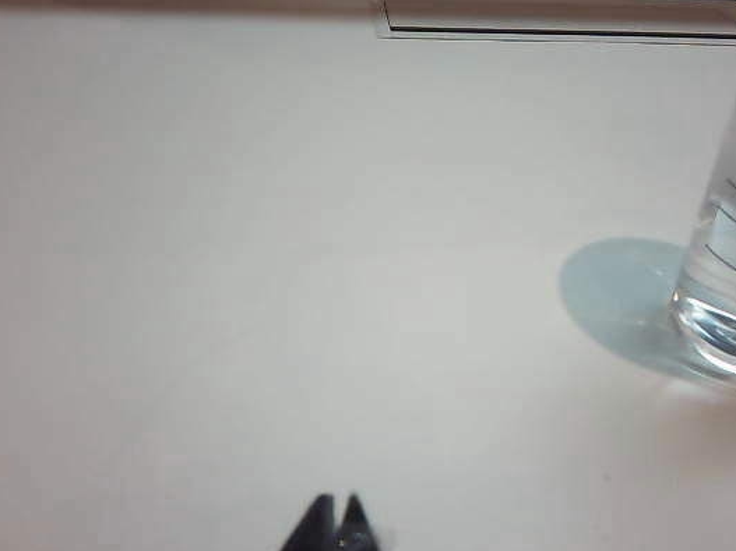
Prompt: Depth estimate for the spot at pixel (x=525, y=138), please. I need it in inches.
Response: 17.5 inches

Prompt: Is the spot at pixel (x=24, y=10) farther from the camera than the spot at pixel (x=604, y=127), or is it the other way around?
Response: the spot at pixel (x=24, y=10)

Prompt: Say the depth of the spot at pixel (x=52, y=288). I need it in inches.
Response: 12.3 inches

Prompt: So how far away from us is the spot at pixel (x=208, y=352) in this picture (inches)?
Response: 11.1 inches

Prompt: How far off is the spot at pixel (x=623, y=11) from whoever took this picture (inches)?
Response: 26.5 inches

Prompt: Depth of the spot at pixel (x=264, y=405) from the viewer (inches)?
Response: 10.2 inches

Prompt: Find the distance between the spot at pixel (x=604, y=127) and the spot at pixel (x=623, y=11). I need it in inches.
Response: 11.6 inches

